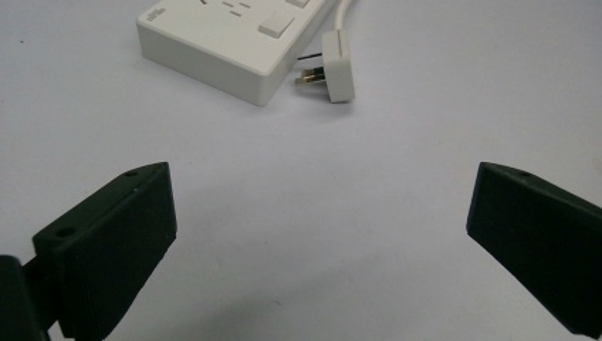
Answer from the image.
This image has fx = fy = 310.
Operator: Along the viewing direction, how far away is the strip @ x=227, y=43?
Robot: 17.9cm
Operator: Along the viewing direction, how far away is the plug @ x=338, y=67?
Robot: 17.8cm
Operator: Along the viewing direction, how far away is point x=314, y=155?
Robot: 17.6cm
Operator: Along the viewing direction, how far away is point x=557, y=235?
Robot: 6.9cm
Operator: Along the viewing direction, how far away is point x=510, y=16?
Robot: 33.3cm
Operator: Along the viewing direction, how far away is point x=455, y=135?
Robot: 20.8cm
